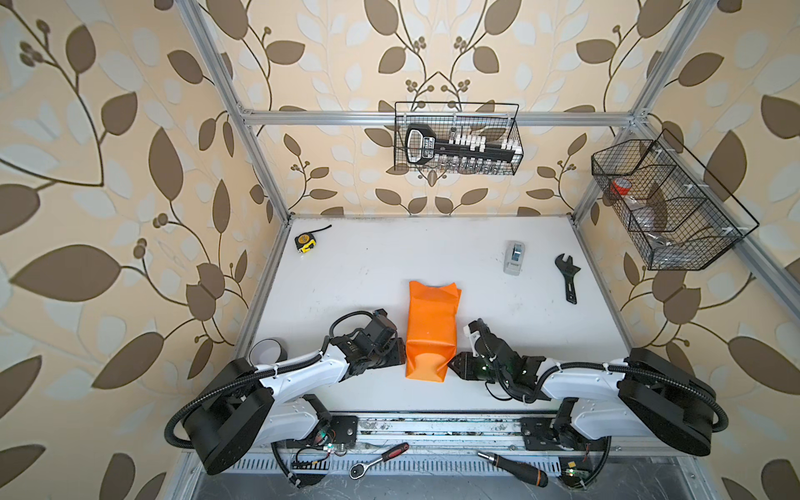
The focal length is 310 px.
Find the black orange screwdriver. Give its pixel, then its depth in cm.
(530, 475), 68.1 cm
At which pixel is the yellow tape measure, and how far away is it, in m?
(304, 242), 1.102 m
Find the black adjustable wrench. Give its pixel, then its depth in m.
(567, 267), 1.058 m
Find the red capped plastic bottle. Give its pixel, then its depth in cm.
(621, 186), 89.1 cm
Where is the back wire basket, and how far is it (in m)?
(430, 138), 0.832 m
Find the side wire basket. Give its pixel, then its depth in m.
(660, 194), 0.813 m
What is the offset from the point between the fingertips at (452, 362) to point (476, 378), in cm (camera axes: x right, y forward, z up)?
4.8, -9.1, -0.5
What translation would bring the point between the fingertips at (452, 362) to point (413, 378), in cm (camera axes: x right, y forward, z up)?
-11.0, -1.3, -4.0
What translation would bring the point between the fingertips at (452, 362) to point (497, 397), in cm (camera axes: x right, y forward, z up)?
9.5, -11.4, -4.2
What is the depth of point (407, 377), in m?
0.839
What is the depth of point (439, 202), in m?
1.211
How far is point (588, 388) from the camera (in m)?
0.524
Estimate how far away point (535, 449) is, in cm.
72.8
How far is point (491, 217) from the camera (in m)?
1.230
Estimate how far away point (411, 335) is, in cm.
85.0
